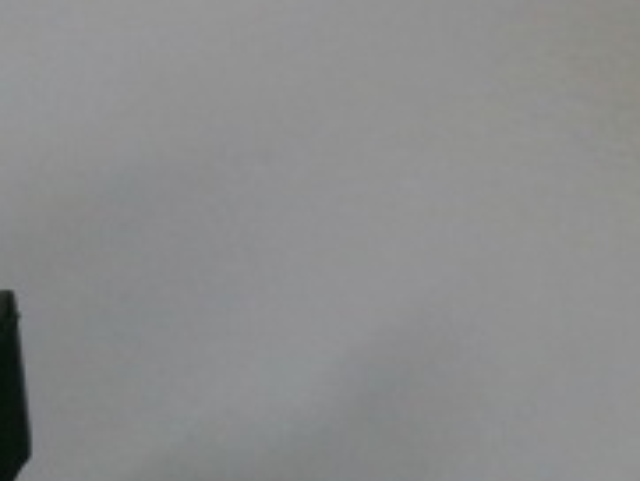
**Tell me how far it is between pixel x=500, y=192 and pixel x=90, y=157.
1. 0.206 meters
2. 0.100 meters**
2

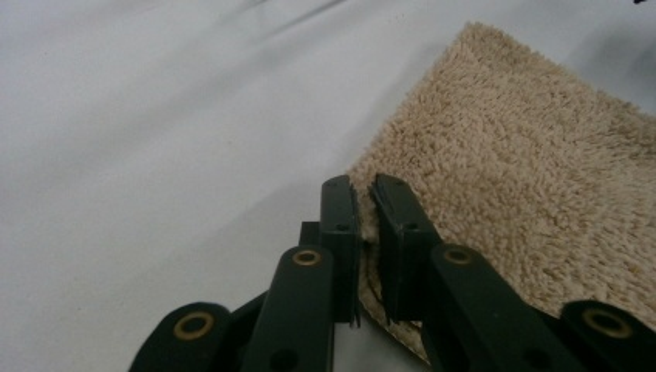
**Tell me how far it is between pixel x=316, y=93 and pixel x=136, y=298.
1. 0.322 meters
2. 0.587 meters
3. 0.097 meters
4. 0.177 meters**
3

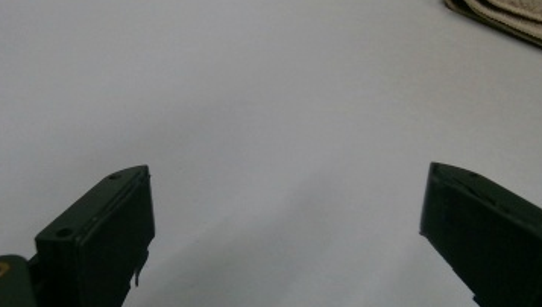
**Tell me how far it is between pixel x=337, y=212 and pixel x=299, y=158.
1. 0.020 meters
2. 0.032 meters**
2

